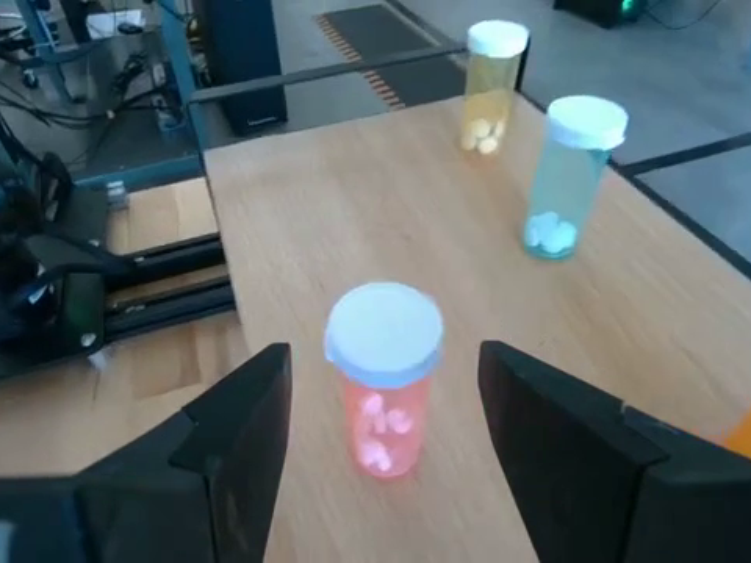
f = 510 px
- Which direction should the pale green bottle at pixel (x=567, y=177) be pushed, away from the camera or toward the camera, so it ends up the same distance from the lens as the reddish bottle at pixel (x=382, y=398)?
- Toward the camera.
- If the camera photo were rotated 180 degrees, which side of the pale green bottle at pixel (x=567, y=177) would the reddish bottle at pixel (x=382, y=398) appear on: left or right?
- Right.
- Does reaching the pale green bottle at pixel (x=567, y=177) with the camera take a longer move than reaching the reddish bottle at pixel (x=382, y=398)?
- Yes.
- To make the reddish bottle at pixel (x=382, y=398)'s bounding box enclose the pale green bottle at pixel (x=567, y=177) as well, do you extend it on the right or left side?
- Right.
